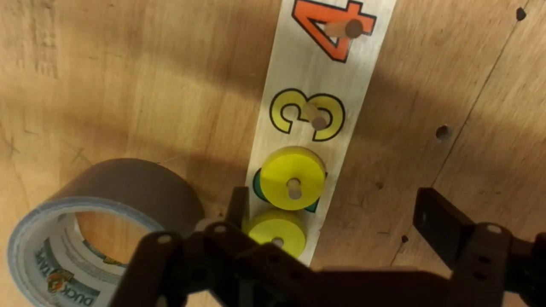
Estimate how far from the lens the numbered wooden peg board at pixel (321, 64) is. 0.171 meters
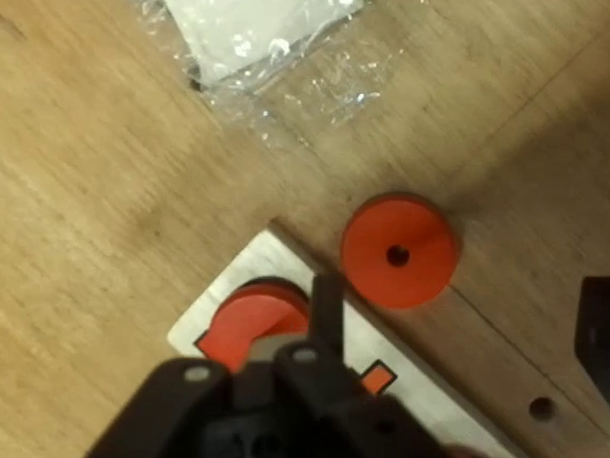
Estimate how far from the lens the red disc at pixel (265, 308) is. 0.214 meters
